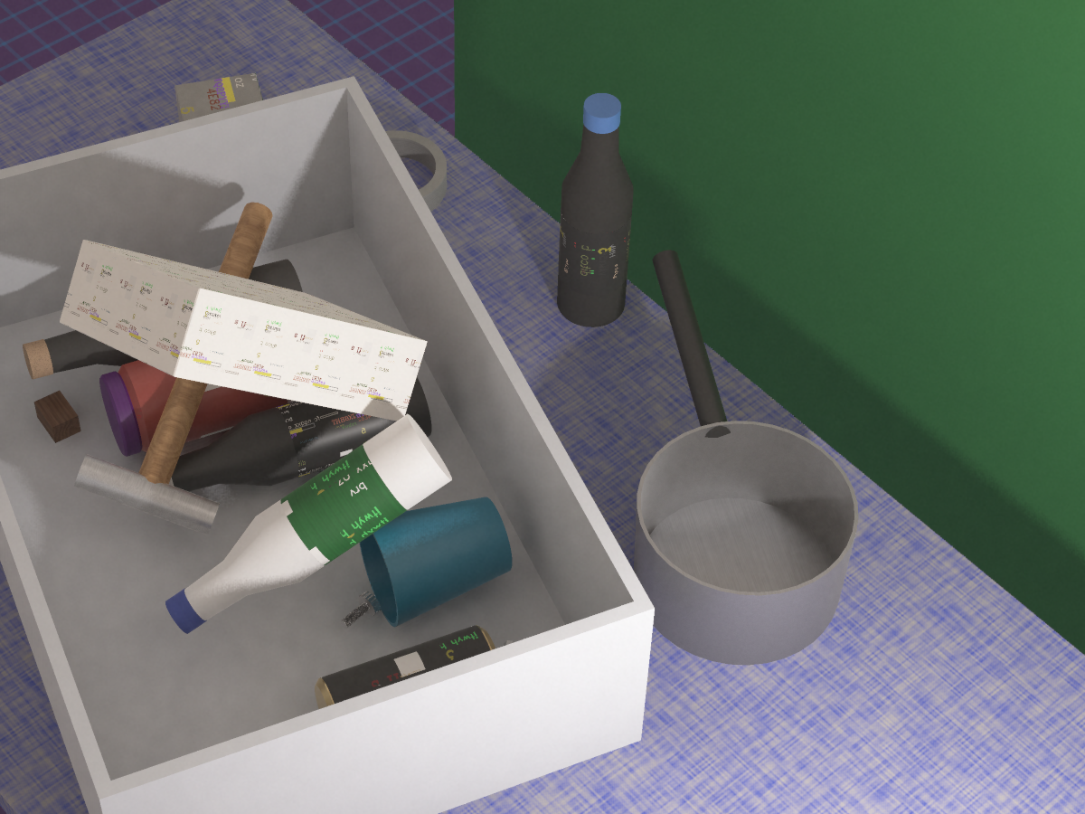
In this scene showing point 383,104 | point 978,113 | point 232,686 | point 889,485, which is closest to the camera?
point 232,686

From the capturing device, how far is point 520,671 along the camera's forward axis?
161.5cm

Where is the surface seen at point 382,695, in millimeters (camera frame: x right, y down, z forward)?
(-108, 195, 1575)

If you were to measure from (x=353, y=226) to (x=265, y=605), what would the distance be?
421 mm

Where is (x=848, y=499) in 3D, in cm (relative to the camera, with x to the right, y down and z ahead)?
(23.7, 7.2, 180.3)

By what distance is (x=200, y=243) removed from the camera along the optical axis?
6.674ft

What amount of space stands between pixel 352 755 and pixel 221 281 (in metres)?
0.38

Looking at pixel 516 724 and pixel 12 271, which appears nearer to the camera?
pixel 516 724

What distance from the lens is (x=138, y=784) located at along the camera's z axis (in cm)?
152.5

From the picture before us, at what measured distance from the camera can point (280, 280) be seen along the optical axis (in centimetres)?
195.0

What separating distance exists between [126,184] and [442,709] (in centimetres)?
59.1

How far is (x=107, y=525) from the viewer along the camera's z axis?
1872 mm

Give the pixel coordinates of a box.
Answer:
(240, 333)

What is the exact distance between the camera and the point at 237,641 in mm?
1802

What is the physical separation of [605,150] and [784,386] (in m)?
0.67

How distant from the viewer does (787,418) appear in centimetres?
196.7

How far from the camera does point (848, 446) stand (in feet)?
8.07

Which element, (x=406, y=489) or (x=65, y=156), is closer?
(x=406, y=489)

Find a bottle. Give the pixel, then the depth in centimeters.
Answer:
(286, 444), 186.4 centimeters
